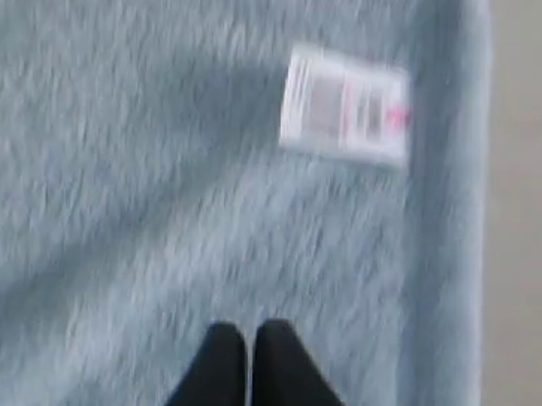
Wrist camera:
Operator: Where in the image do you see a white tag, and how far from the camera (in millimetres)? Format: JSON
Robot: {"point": [344, 106], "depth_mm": 231}
